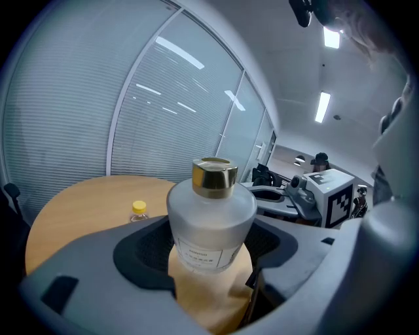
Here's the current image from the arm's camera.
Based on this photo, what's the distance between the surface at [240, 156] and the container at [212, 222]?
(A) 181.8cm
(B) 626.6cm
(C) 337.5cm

(A) 181.8cm

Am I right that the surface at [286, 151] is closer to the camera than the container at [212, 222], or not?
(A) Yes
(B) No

(B) No

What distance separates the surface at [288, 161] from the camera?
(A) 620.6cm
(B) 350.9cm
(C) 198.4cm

(B) 350.9cm

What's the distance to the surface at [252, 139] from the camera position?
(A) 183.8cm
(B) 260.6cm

(A) 183.8cm

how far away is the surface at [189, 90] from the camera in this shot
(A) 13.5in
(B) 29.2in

(B) 29.2in

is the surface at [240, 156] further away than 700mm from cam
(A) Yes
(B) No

(A) Yes

